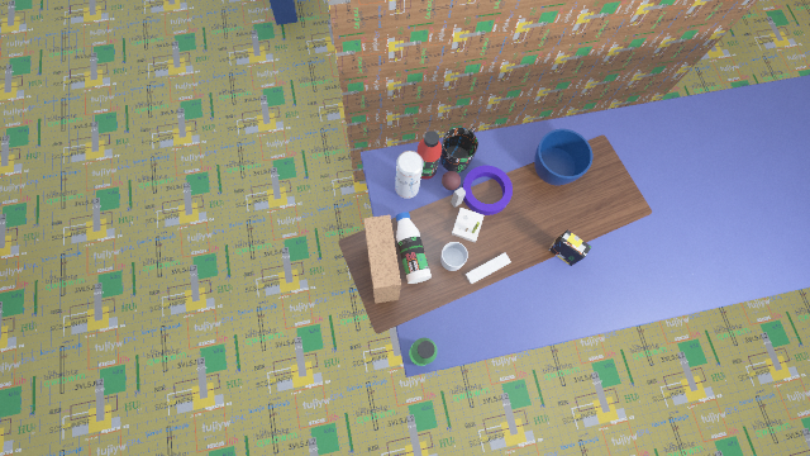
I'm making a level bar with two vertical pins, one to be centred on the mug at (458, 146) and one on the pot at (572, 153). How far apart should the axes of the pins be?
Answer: 23.2 centimetres.
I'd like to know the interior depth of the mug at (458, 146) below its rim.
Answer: 7.5 centimetres.
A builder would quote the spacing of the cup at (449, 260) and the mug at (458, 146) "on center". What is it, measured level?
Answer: 23.7 centimetres.
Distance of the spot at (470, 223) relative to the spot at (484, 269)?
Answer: 10.3 centimetres.
